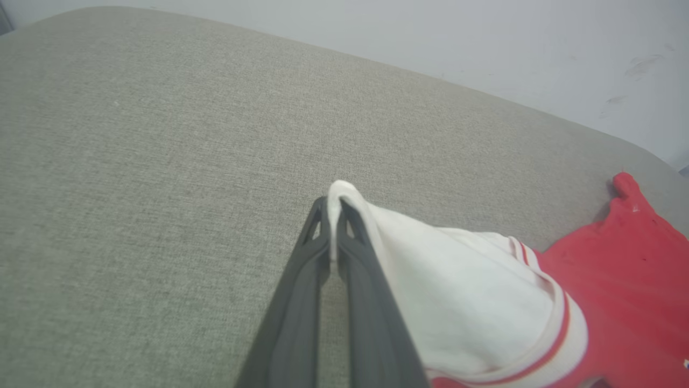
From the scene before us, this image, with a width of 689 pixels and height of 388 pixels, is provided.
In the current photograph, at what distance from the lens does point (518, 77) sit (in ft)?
2.000

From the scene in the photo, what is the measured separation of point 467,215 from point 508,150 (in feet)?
0.444

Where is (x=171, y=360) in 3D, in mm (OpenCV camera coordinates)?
(-76, 79, 115)

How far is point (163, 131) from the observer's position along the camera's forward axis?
188 millimetres

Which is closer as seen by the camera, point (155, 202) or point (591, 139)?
point (155, 202)

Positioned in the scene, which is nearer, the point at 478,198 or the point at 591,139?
the point at 478,198

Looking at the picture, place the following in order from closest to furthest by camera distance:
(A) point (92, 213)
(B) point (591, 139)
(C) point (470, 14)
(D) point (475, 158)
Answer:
(A) point (92, 213), (D) point (475, 158), (B) point (591, 139), (C) point (470, 14)

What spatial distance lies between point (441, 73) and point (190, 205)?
615 millimetres

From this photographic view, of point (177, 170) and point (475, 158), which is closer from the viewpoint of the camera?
point (177, 170)

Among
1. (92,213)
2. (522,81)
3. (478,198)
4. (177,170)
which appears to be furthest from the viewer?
(522,81)

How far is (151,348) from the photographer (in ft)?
0.377

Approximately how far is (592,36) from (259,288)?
0.809 meters

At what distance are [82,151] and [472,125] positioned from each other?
1.166 feet

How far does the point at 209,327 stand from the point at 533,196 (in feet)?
0.914

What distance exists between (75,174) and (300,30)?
0.510 m

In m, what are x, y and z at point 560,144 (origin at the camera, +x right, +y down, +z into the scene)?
(0.295, -0.056, 0.343)

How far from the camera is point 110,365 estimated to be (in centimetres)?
10.8

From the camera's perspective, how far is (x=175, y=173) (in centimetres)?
16.9

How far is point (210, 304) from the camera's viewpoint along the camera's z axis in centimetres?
13.1

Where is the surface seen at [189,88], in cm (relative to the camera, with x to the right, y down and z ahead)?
(-13.3, -8.5, 22.7)

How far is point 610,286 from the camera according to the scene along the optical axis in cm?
18.7

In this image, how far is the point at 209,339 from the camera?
0.122 m

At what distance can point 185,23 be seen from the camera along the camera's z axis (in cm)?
32.9
